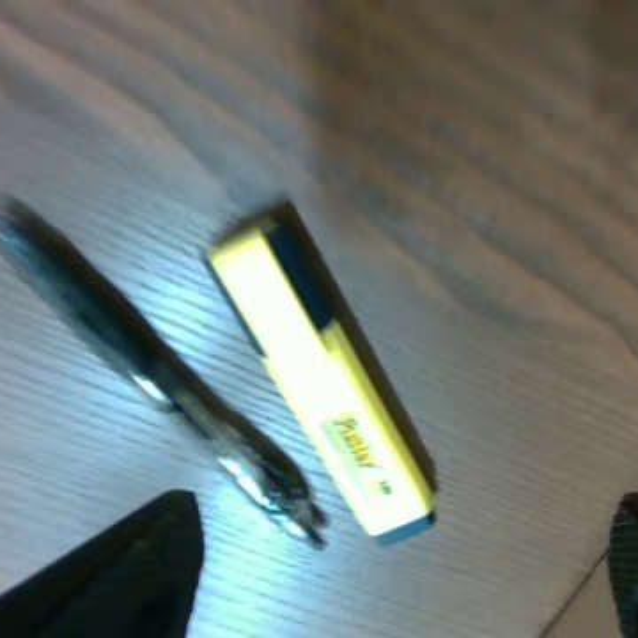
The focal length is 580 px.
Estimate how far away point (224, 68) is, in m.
0.15
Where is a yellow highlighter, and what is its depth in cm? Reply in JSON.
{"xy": [280, 293], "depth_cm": 15.6}
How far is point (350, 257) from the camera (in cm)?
17.0
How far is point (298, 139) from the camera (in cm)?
15.6
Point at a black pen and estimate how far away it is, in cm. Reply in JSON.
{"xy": [64, 277], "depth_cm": 15.7}
